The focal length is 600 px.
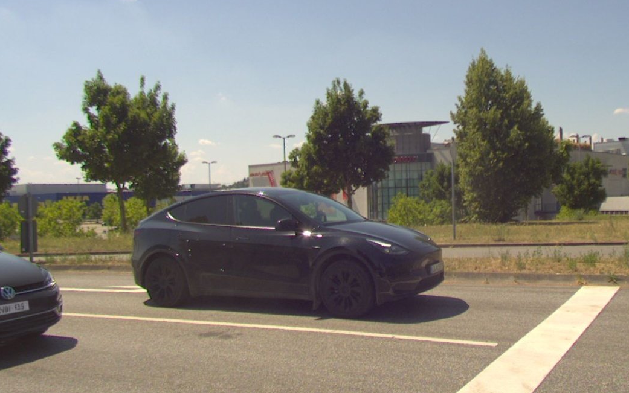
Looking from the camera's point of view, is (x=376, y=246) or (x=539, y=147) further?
(x=539, y=147)

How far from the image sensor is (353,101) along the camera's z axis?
32923 millimetres

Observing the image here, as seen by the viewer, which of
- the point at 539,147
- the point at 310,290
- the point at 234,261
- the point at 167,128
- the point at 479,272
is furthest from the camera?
the point at 167,128

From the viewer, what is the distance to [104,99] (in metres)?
32.7

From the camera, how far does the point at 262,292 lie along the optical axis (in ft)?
26.1

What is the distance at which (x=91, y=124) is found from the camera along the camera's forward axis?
3133 centimetres

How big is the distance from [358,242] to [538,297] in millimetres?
2939

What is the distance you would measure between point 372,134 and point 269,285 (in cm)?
2618

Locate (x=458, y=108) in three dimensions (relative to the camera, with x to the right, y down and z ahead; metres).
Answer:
(7.35, -4.35, 30.03)

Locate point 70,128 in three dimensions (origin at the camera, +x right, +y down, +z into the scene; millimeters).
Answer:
(-12010, -3282, 31322)

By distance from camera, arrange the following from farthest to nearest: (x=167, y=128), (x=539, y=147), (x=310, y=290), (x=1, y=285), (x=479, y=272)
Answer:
(x=167, y=128)
(x=539, y=147)
(x=479, y=272)
(x=310, y=290)
(x=1, y=285)

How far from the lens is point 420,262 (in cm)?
769

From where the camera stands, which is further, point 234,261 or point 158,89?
point 158,89

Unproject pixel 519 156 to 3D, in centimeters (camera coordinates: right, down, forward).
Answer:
(977, -188, 2782)

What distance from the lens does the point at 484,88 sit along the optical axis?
28163 millimetres

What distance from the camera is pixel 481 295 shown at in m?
8.66

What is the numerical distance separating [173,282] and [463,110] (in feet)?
78.3

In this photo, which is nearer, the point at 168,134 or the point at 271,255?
the point at 271,255

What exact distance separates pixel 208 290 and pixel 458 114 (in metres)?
24.0

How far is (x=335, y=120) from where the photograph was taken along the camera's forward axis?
107ft

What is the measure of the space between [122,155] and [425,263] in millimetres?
27549

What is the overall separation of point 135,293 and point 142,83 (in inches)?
1024

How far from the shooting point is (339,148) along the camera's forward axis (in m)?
33.4
